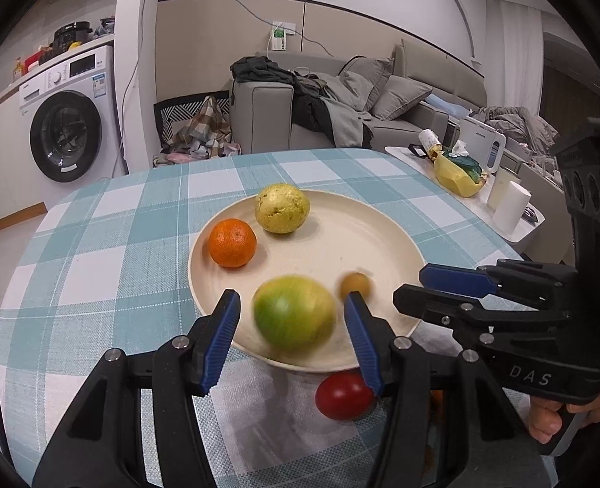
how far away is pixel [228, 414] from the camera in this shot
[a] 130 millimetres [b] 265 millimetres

[a]

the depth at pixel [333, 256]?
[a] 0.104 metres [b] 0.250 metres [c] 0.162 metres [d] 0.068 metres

[b]

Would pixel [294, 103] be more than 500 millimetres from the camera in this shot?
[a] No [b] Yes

[b]

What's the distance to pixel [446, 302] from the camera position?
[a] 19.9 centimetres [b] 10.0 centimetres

[b]

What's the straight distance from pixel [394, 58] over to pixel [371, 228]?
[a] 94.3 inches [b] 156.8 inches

[a]

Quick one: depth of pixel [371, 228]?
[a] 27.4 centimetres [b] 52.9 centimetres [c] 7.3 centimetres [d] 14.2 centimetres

[a]

